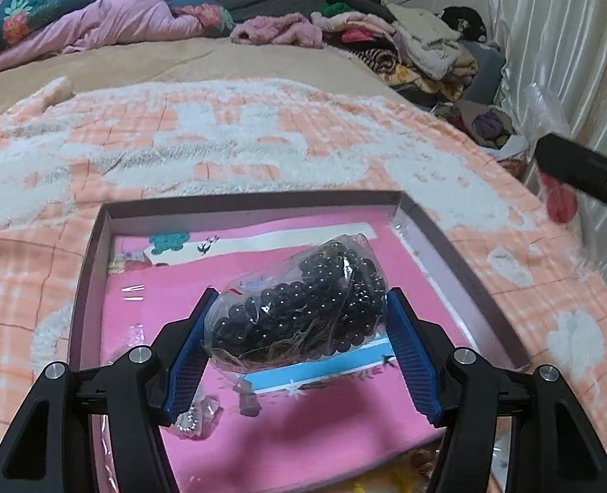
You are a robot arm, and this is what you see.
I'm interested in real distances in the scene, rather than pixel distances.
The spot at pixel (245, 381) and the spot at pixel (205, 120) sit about 41 centimetres from each other.
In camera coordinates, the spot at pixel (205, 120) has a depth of 45 centimetres.
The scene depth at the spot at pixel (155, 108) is 45 centimetres.
